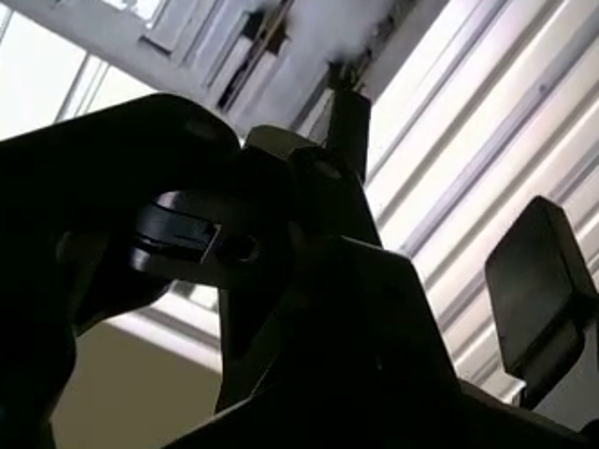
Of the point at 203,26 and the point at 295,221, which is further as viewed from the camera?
the point at 203,26

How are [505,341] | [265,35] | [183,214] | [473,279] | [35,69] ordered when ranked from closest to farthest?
1. [183,214]
2. [505,341]
3. [265,35]
4. [35,69]
5. [473,279]

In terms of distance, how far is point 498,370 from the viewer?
1.222 ft

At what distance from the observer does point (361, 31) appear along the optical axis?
0.274m

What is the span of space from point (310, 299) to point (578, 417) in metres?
0.042

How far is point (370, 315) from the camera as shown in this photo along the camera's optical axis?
84 mm

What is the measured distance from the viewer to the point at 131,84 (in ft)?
0.992

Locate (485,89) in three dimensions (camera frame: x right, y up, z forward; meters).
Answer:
(0.077, 0.056, 0.289)

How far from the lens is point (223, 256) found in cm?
10.7

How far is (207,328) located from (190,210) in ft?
0.916

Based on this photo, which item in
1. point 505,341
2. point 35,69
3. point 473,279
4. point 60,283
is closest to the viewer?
point 60,283

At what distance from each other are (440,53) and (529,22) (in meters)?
0.037

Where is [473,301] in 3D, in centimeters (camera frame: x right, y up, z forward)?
(8.6, -3.8, 34.9)

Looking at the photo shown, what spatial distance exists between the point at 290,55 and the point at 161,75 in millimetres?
52

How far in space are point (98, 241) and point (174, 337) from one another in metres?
0.293

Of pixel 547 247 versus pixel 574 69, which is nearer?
pixel 547 247

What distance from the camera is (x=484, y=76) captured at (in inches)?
11.25

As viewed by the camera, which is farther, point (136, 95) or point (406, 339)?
point (136, 95)

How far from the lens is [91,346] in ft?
1.274

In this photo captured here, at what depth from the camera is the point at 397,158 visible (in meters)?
0.310

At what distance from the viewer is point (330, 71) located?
0.283 metres

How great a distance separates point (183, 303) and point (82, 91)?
11.6 cm

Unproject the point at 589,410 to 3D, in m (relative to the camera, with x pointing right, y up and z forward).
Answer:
(0.040, -0.026, 0.094)
